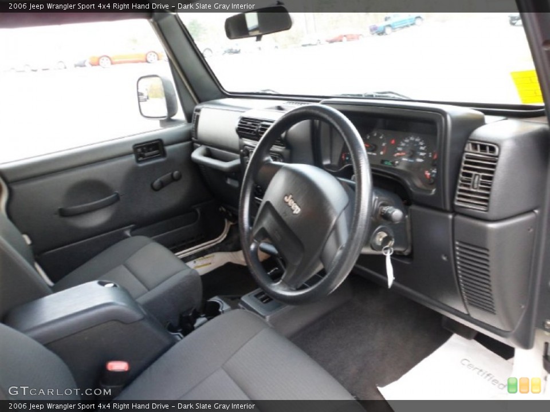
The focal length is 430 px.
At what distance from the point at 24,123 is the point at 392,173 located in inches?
74.3

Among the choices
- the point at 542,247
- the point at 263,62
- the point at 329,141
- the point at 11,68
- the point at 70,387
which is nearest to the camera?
the point at 70,387

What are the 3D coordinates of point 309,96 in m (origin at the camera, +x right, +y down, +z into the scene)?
(0.18, -0.58, 2.26)

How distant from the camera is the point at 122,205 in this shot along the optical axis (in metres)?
2.35

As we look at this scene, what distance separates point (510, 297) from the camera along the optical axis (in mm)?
1286

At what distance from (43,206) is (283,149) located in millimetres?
1274

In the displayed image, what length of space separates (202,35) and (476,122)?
1794 mm

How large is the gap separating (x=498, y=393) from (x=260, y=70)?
2.02m

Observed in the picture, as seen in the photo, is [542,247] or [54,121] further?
[54,121]

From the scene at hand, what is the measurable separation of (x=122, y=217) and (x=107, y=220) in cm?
8

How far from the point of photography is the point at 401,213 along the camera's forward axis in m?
1.21

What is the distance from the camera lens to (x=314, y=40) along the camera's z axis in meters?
2.14

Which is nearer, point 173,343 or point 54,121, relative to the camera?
point 173,343

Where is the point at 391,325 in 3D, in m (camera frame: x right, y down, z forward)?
(0.55, 0.57, 2.03)

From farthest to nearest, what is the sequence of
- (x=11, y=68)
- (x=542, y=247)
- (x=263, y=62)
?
(x=263, y=62) > (x=11, y=68) > (x=542, y=247)

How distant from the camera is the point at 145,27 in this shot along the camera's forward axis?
2.41 m

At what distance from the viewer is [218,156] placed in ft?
7.91

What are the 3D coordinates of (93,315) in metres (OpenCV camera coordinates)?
(-0.50, 0.30, 1.18)

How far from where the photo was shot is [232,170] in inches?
87.6

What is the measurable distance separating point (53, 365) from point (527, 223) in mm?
1310

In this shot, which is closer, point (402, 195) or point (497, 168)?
point (497, 168)

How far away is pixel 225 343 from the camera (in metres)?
1.27

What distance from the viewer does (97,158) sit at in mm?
2242
